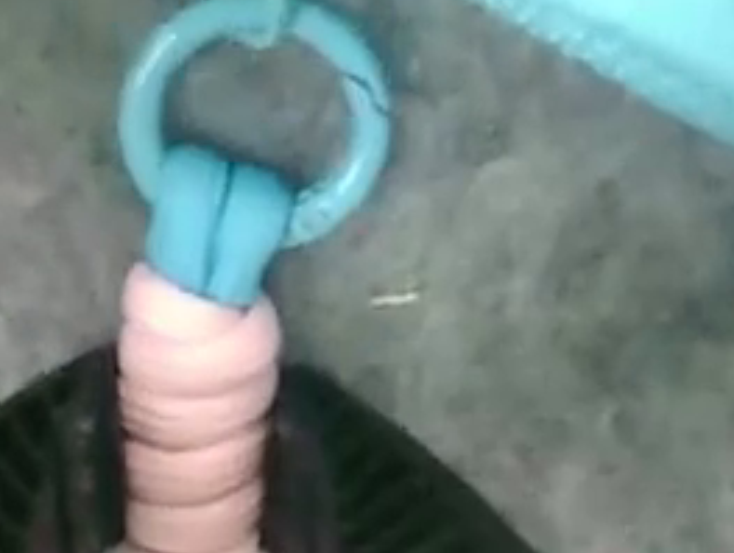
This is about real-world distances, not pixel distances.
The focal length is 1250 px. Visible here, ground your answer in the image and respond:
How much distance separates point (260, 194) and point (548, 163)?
2.6 centimetres

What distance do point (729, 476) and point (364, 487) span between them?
4.3 cm

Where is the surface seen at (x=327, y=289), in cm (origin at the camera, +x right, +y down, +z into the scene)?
(-0.4, 0.1, 11.8)

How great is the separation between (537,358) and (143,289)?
0.039m

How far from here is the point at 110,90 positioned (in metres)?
0.108

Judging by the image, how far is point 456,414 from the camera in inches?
4.90

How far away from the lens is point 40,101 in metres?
0.108

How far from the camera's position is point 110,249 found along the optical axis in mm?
114

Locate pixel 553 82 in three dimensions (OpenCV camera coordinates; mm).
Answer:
(16, -17, 112)

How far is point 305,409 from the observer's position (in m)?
0.114

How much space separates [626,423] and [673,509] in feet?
0.038

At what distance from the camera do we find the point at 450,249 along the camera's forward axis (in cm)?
11.8

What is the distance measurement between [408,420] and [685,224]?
3.2 centimetres

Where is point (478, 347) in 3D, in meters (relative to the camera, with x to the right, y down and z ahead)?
(0.011, 0.007, 0.122)

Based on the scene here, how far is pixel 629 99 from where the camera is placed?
0.373ft

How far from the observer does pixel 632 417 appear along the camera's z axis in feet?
0.415

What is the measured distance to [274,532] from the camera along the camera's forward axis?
0.118 meters
